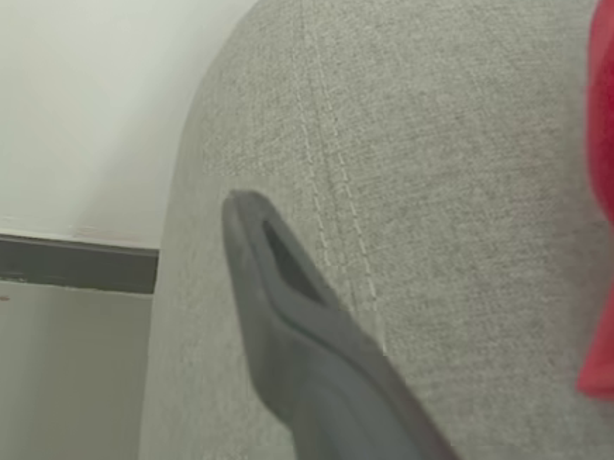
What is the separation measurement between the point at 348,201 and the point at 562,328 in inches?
2.30

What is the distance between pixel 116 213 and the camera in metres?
0.487

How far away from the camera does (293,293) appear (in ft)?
0.298

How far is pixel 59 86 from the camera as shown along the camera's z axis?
41.1 cm

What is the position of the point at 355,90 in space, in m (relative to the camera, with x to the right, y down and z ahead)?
(0.014, -0.042, 0.214)

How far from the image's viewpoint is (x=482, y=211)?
0.168 m

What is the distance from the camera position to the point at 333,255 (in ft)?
0.565

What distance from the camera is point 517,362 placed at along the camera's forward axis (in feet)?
0.458

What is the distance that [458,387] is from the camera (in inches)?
5.47

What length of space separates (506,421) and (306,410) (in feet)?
0.204

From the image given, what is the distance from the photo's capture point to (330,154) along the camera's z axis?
0.650ft

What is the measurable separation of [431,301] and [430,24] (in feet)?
0.368

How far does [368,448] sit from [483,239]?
0.095m

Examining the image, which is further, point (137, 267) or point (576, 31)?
point (137, 267)

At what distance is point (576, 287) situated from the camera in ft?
0.491

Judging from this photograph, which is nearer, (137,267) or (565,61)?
(565,61)

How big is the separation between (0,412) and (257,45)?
0.329 m

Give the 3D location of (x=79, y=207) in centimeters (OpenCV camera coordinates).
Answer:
(-16.2, -1.6, 48.1)

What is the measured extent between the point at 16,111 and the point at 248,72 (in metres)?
0.232

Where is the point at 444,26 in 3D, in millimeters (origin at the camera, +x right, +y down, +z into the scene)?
(41, -64, 230)
